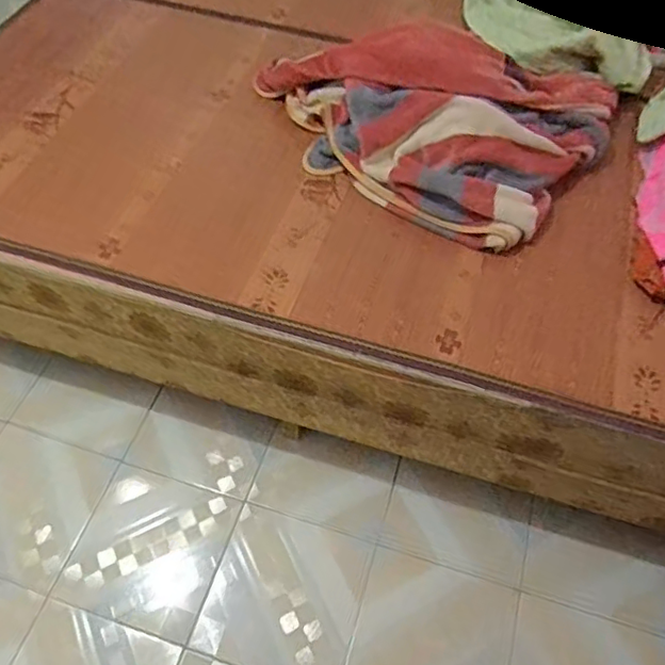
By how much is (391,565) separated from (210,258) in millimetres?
734

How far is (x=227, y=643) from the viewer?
119.3 centimetres

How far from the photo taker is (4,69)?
145.9cm

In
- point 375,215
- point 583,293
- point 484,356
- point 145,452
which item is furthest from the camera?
point 145,452

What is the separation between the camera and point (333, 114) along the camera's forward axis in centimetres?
132.9

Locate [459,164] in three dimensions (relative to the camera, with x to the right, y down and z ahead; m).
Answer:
(0.248, -0.327, 1.195)

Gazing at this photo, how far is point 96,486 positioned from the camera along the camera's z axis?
135.9 cm

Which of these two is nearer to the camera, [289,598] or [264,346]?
[264,346]

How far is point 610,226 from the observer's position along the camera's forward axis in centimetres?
122.8

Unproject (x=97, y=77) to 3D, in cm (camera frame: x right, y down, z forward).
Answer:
(-57.2, -62.1, 149.4)

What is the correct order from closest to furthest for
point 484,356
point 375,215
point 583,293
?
point 484,356 → point 583,293 → point 375,215

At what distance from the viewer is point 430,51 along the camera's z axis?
1297 millimetres

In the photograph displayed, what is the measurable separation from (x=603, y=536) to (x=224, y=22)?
4.884 ft

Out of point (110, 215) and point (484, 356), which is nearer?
point (484, 356)

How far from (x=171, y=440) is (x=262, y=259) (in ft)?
1.755

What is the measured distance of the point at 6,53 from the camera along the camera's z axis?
1.488m

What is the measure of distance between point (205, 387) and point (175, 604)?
443 millimetres

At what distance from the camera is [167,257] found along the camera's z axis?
3.899ft

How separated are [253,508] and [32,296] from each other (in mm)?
635

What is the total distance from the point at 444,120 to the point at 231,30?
679mm

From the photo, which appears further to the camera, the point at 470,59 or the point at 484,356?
the point at 470,59

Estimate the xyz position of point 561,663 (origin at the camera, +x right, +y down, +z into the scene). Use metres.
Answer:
(0.447, 0.646, 1.199)

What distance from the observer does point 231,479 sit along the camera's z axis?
1379 mm
